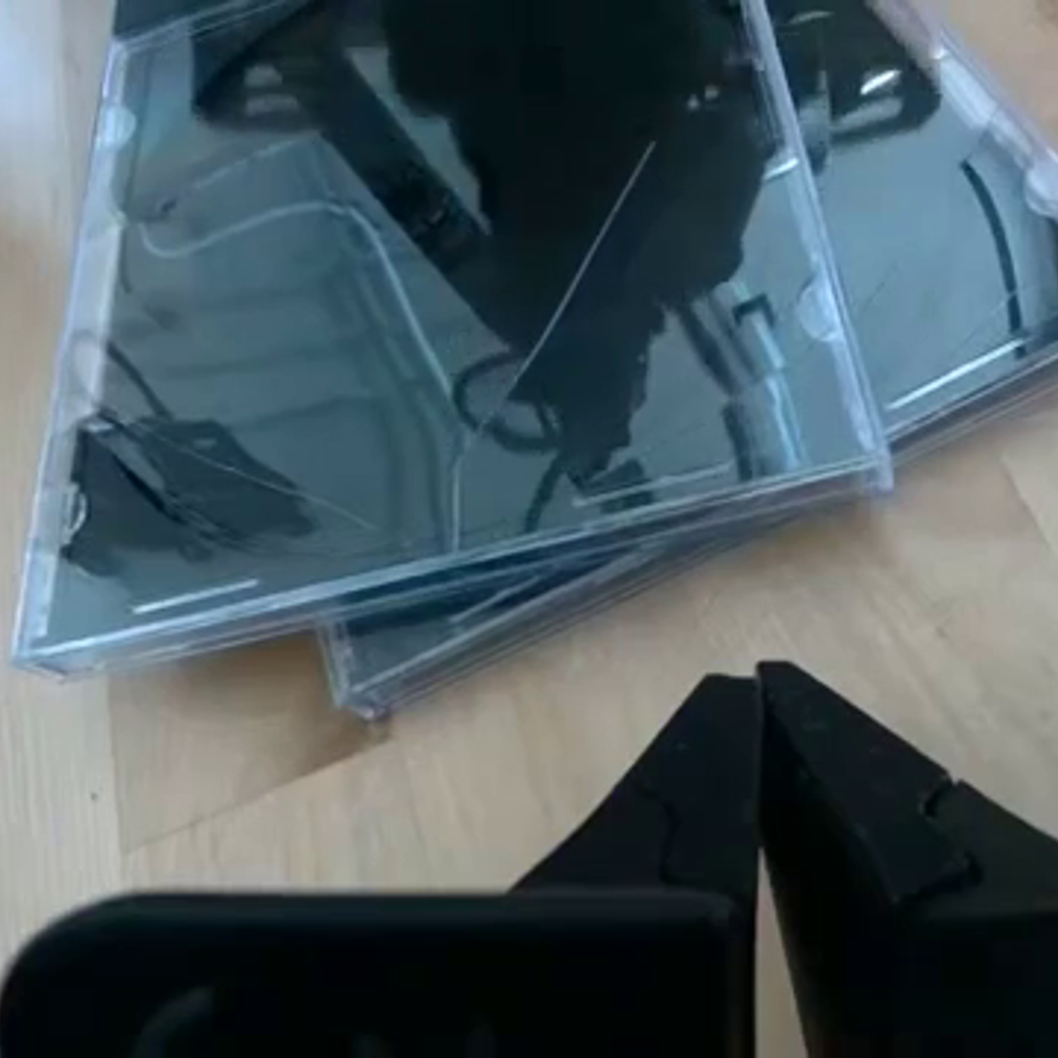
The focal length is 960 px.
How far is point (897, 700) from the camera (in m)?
0.12
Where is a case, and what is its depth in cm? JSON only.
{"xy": [459, 362], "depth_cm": 15.3}
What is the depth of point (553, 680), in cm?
13.6
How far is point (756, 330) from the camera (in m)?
0.14
